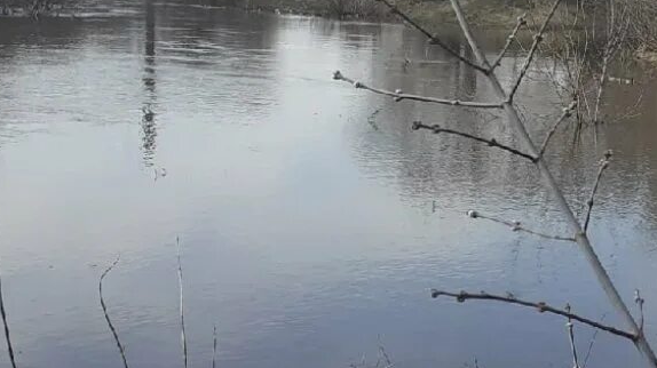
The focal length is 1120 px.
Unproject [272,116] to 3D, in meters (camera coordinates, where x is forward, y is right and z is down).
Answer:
(13.41, -0.64, -0.81)

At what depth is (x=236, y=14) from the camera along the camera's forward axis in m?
38.9

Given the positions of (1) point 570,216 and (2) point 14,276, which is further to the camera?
(2) point 14,276

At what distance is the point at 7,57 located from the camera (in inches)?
756

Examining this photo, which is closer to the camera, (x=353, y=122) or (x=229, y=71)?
(x=353, y=122)

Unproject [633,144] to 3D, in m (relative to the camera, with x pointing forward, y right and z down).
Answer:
(12.07, 3.34, -0.42)

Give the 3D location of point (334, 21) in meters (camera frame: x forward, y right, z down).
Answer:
(36.38, 0.21, -5.28)

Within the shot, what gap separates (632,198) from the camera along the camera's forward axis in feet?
30.9

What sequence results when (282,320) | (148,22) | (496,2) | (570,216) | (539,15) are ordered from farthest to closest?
(496,2) > (148,22) > (539,15) > (282,320) > (570,216)

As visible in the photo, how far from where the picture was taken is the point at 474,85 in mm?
16191

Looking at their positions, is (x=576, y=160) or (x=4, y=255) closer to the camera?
(x=4, y=255)

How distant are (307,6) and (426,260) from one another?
3421cm

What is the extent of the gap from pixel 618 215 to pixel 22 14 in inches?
1018

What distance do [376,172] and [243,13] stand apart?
3043 centimetres

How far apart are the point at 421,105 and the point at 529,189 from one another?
4495 mm

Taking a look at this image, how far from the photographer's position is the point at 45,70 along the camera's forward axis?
1737cm

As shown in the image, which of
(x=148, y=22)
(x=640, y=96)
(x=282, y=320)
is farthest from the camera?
(x=148, y=22)

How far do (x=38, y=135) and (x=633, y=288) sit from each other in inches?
265

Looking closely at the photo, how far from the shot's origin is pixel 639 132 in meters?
12.9

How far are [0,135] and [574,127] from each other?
6085mm

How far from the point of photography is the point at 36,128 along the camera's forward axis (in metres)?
11.9

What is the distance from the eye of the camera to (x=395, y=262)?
7457mm

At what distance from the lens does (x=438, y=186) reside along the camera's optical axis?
388 inches
